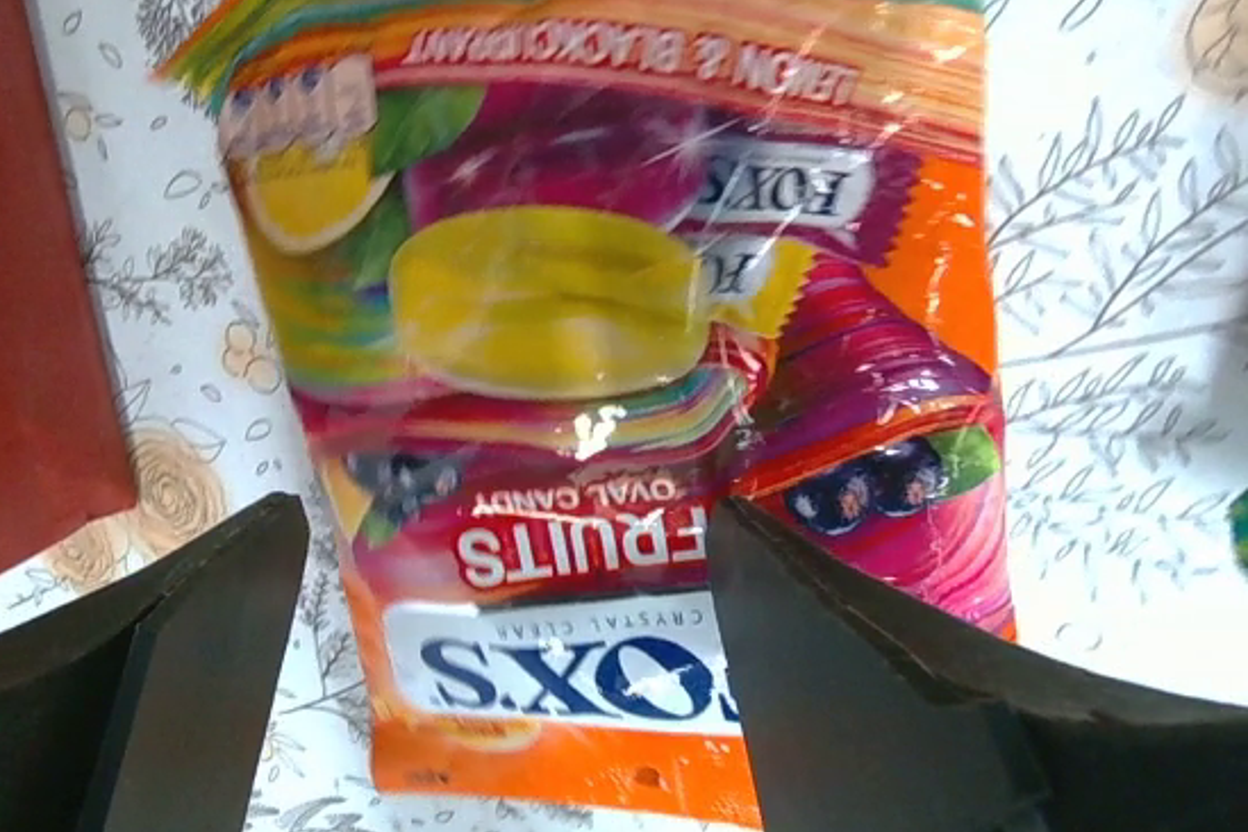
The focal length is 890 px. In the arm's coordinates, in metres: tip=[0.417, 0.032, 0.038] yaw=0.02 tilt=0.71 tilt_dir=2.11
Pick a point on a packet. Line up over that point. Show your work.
Packet: at (608, 187)
Where the gripper would land: (510, 503)
Offset right in the image ≈ 0.017 m
Offset up in the image ≈ 0.054 m
Image right, in the arm's axes = (cos(yaw), sin(yaw)) = (cos(0.02), sin(0.02)) = (1.000, 0.020)
Image up, in the arm's axes = (-sin(yaw), cos(yaw)) = (-0.020, 1.000)
Move = offset right * image right + offset up * image up = 0.017 * (1.000, 0.020) + 0.054 * (-0.020, 1.000) = (0.016, 0.054) m
Target = tip + move = (0.417, 0.032) + (0.016, 0.054) = (0.433, 0.086) m
Distance to move = sqrt(0.016^2 + 0.054^2) = 0.056 m
Lined up before the move (within 0.02 m)? 0.056 >= 0.02, so no
